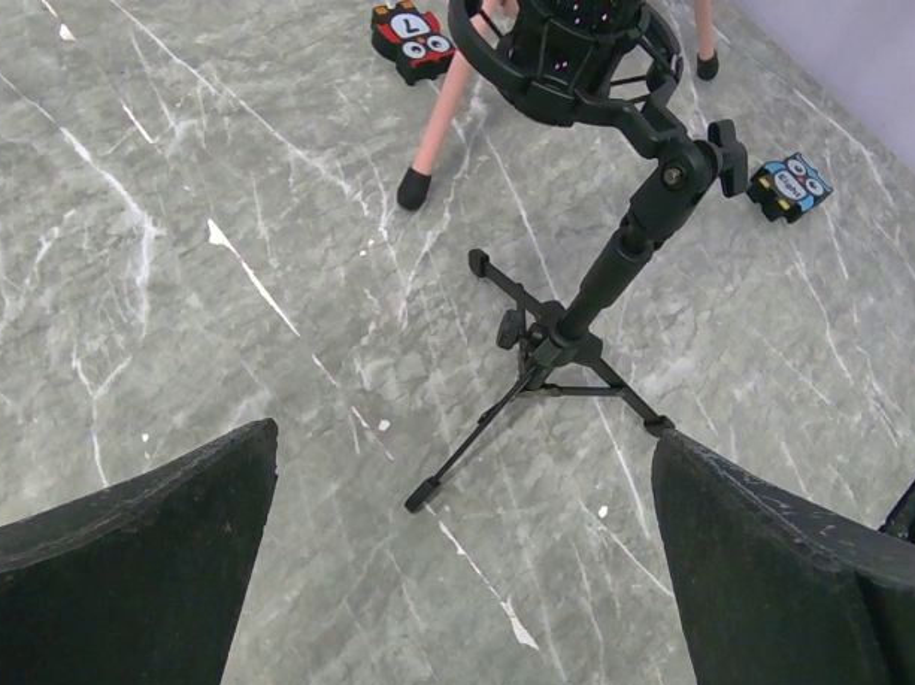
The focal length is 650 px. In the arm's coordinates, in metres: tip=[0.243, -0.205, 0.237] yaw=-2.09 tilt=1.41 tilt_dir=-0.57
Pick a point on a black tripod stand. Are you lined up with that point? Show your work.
Black tripod stand: pixel (554, 343)
Going straight down, the gripper lands at: (366, 596)
Offset right in the image ≈ 0.085 m
Offset up in the image ≈ 0.129 m
Image right, in the arm's axes = (cos(yaw), sin(yaw)) = (cos(-2.09), sin(-2.09)) = (-0.496, -0.868)
Image up, in the arm's axes = (-sin(yaw), cos(yaw)) = (0.868, -0.496)
Move = offset right × image right + offset up × image up = 0.085 × (-0.496, -0.868) + 0.129 × (0.868, -0.496) = (0.070, -0.138) m
Target = tip + move = (0.243, -0.205) + (0.070, -0.138) = (0.313, -0.343) m
Length of the move = √(0.070² + (-0.138)²) = 0.155 m
Lined up (within 0.02 m)? 0.155 ≥ 0.02, so no
